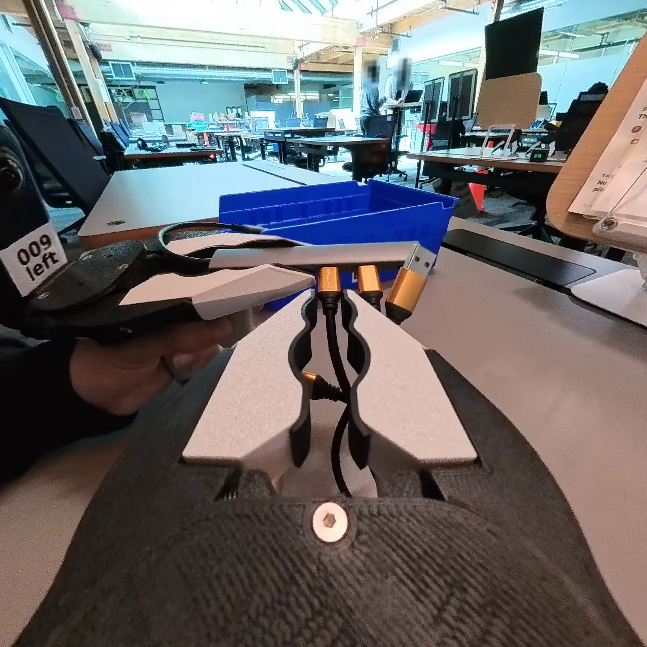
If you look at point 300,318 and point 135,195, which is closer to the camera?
point 300,318

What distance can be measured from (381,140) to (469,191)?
121.1cm

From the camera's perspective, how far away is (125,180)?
118.8cm

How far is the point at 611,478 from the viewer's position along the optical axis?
0.18 meters

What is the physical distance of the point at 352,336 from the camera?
0.10 metres

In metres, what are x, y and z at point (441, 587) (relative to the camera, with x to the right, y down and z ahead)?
(0.017, 0.038, 0.043)

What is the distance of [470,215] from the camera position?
8.535ft

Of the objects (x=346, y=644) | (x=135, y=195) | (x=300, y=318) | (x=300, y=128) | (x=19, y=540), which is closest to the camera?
(x=346, y=644)

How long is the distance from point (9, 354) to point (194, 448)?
0.725 ft

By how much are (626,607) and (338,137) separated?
4.14m

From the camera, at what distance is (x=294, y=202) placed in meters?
0.50

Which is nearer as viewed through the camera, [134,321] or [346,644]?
[346,644]

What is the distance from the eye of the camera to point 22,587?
15.3cm

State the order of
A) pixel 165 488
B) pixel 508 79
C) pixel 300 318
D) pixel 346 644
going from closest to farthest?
pixel 346 644, pixel 165 488, pixel 300 318, pixel 508 79

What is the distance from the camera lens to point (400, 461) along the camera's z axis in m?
0.07

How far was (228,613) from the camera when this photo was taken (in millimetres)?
42

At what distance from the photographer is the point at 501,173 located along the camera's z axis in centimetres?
168.0

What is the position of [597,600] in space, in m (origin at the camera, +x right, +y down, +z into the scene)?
(0.042, 0.042, 0.045)

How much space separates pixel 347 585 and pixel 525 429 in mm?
229

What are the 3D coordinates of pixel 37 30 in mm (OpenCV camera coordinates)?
(-3167, -3270, 3262)

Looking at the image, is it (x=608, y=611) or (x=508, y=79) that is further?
(x=508, y=79)

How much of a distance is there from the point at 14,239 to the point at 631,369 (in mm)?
462

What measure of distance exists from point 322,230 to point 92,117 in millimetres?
5909
